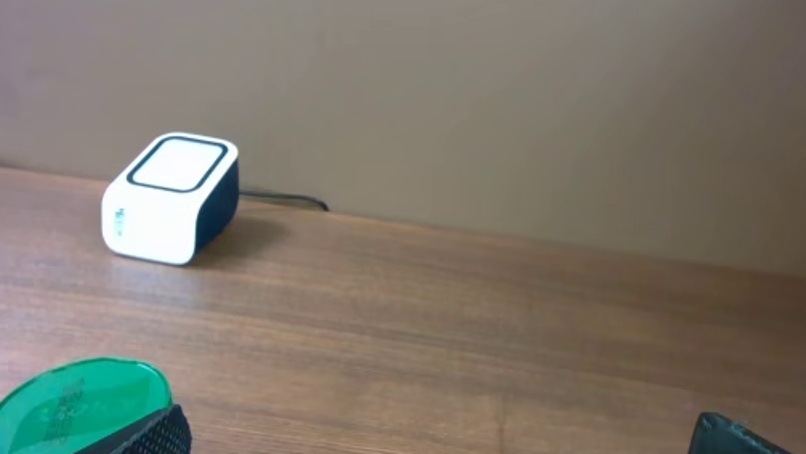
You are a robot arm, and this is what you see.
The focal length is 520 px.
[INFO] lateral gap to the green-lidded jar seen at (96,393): 14.8 cm left
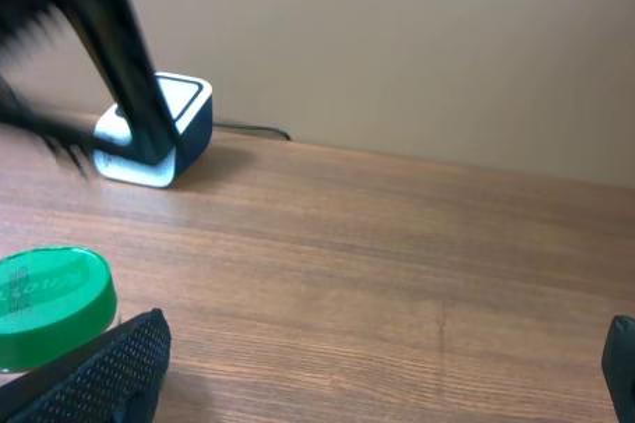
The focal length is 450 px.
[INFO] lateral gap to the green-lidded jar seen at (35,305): 16.7 cm left
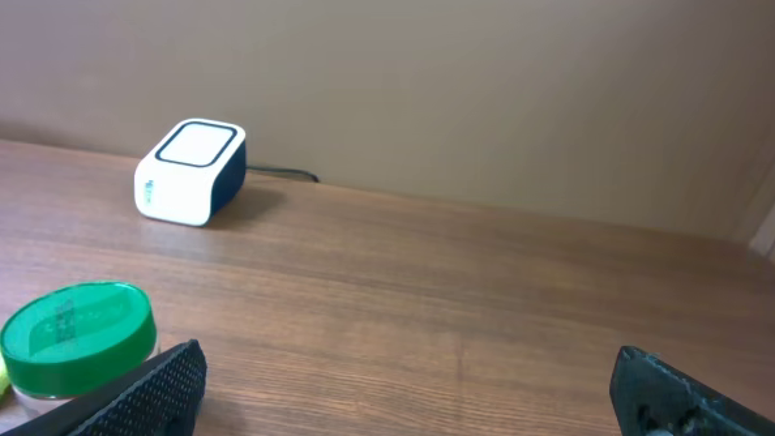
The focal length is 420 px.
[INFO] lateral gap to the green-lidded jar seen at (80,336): 16.7 cm left
